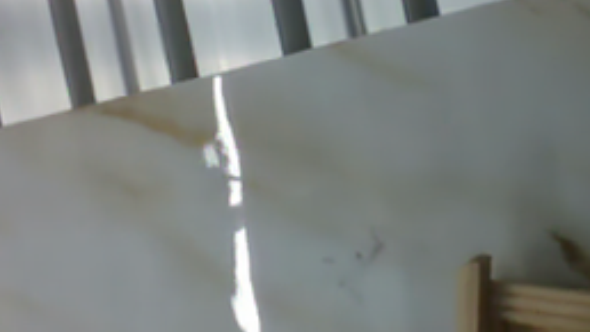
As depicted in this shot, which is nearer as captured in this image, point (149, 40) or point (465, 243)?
point (465, 243)

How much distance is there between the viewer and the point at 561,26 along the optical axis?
0.255m

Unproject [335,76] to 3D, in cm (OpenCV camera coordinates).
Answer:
(1.1, -2.5, 28.9)

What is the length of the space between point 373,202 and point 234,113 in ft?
0.168

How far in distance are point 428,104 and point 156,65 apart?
0.091 metres

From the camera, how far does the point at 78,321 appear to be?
0.345 metres

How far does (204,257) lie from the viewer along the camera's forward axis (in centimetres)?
31.8

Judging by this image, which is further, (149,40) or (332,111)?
(149,40)

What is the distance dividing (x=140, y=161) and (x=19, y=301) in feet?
0.231

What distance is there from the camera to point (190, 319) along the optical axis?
323 mm

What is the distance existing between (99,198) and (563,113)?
0.153m

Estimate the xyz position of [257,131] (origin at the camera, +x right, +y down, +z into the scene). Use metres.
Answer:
(-0.011, -0.010, 0.303)

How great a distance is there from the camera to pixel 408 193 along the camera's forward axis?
0.926 feet

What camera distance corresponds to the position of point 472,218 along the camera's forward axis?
0.897 feet

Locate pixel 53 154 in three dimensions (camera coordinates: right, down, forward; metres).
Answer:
(-0.077, -0.004, 0.342)

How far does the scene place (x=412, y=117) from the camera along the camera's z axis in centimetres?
27.9

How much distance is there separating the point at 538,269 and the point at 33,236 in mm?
171

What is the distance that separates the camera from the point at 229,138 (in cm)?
30.9

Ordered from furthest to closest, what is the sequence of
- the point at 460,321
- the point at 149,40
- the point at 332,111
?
the point at 149,40
the point at 332,111
the point at 460,321

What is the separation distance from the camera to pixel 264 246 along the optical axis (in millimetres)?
307

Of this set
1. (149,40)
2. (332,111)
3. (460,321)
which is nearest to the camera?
(460,321)

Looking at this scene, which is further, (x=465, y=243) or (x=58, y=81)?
(x=58, y=81)

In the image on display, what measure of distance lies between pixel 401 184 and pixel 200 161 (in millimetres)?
66
